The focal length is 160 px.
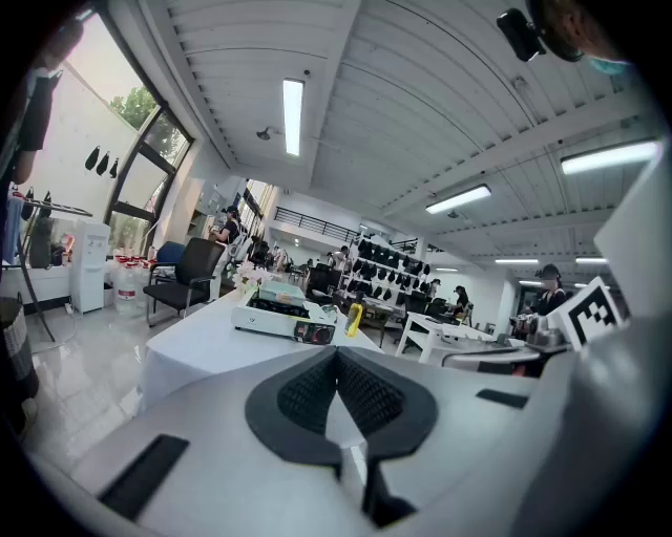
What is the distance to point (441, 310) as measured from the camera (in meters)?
2.879

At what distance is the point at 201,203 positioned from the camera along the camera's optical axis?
6.591ft

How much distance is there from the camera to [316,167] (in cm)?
284.9

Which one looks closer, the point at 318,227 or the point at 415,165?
the point at 415,165

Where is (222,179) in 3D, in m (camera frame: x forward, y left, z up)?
(2.875, 2.534, 2.040)

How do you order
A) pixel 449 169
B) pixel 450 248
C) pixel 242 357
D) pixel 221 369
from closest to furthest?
1. pixel 221 369
2. pixel 242 357
3. pixel 449 169
4. pixel 450 248

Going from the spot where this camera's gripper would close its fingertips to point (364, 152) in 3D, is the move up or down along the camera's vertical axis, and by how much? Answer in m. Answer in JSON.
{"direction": "up", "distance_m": 1.896}

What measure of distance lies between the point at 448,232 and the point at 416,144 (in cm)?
293.0

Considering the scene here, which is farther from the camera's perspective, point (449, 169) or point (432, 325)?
point (449, 169)

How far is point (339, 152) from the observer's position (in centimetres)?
228.2

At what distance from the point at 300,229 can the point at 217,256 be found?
3807mm

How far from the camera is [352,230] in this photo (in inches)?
209.03

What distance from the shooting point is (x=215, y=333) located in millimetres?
385

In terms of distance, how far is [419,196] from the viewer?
257.9 centimetres

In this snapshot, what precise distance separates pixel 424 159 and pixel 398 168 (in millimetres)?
477

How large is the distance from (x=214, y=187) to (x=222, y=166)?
3.250 ft

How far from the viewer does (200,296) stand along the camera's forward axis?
129.0 cm

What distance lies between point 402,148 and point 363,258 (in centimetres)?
207.5

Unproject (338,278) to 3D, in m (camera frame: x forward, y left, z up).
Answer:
(3.791, -0.099, -0.205)

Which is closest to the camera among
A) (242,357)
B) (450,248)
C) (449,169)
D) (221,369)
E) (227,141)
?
(221,369)

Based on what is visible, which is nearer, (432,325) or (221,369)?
(221,369)

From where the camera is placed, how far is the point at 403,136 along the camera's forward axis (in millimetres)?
1624

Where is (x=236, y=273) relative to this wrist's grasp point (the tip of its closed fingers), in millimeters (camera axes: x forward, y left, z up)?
(622, 501, 37)

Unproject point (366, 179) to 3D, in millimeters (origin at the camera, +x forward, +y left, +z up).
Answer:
(2869, -642, 1785)

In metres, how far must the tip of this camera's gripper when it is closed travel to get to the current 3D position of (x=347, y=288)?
3.105

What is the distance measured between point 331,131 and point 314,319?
8.319ft

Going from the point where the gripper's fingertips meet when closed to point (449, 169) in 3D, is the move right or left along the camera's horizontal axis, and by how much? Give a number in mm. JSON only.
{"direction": "right", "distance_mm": 1728}
